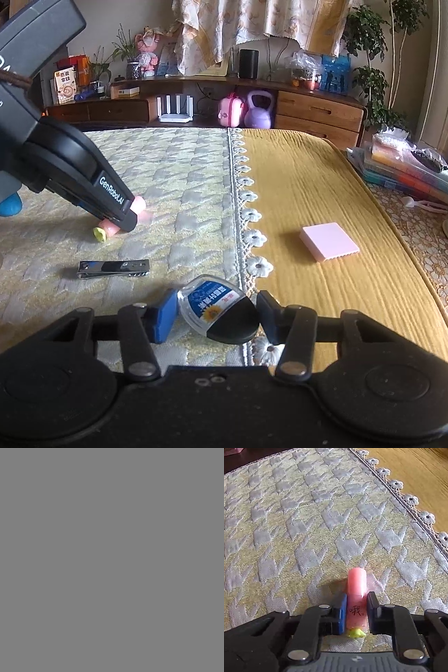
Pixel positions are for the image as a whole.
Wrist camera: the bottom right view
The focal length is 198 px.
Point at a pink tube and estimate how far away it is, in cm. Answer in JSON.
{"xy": [356, 601], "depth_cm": 13.9}
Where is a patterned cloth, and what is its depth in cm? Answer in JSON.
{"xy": [279, 522], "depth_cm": 22.3}
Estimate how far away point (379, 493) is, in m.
0.247
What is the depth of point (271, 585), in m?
0.177
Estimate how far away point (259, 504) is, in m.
0.242
